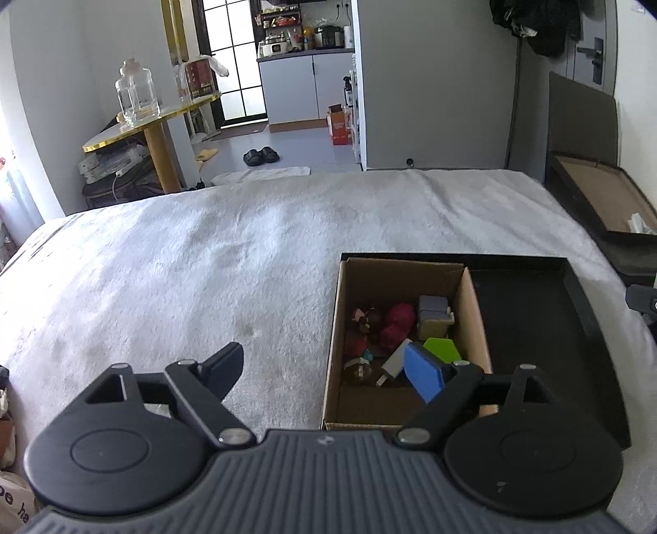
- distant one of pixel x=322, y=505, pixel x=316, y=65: pixel x=316, y=65
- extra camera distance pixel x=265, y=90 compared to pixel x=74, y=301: 5.8 ft
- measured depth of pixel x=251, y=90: 8.5 ft
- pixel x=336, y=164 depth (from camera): 6.0 ft
